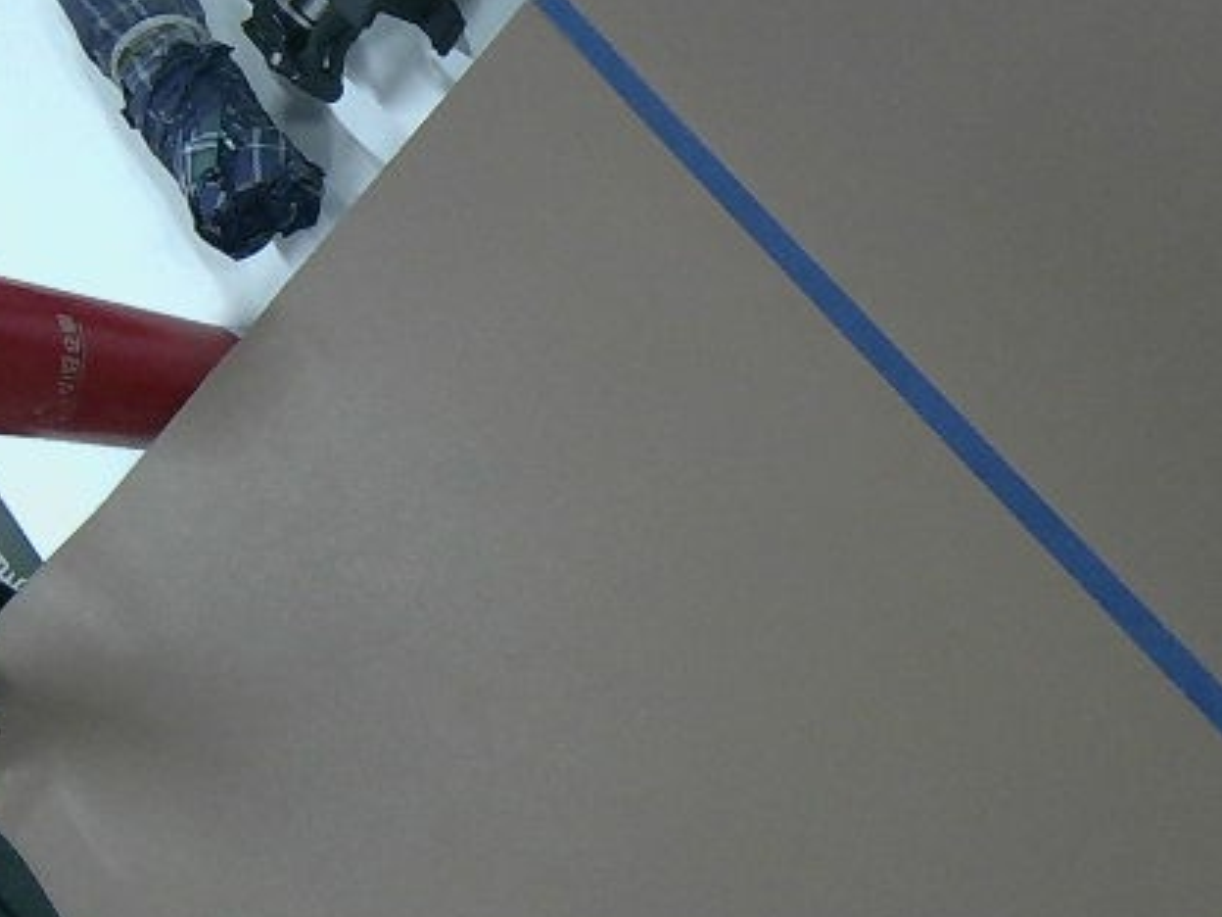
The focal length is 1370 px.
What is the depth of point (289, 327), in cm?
53.0
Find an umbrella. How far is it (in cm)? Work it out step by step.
Pixel: (251, 189)
Edge pixels: (109, 78), (201, 16)
Size in pixels = √((201 − 109)² + (78 − 16)²) = 111 px
True size ≈ 5.1 cm
Distance = focal length × true size / size in pixels = 1370 × 5.1 / 111 = 62.9 cm
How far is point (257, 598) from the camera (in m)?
0.530
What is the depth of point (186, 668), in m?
0.539
